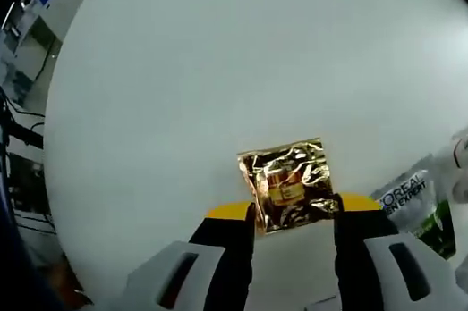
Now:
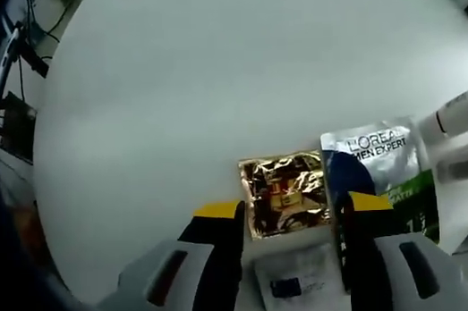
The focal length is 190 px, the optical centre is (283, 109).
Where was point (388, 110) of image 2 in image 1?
[408, 156]
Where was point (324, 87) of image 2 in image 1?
[346, 154]
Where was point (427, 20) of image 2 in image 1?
[428, 20]
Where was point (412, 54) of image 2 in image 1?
[424, 76]
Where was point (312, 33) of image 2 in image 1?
[323, 86]
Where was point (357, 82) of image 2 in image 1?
[377, 137]
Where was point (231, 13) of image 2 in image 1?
[223, 76]
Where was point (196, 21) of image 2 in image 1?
[185, 94]
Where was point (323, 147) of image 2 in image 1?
hidden
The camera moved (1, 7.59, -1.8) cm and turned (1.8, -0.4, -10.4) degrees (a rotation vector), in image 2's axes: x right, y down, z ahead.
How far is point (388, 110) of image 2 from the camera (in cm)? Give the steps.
Match in image 1: (408, 156)
Lens distortion: too large to triangulate
Estimated depth: about 17.6 cm
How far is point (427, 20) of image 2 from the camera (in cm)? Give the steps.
Match in image 1: (428, 20)
Lens distortion: too large to triangulate
Estimated depth: about 27.7 cm
